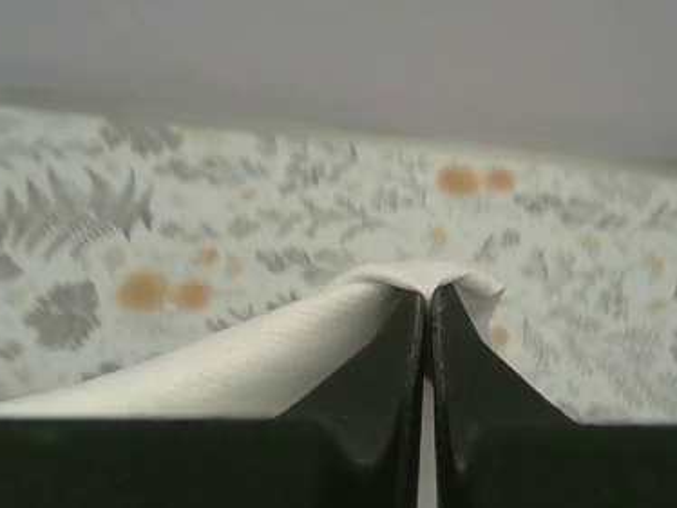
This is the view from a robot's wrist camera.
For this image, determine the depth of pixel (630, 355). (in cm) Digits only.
55.7

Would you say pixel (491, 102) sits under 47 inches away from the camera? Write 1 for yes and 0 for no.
1

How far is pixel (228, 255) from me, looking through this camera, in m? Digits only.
0.622

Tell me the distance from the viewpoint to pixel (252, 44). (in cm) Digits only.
64.3

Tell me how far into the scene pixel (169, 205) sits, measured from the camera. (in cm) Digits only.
65.2

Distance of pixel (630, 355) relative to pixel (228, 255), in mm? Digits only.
344

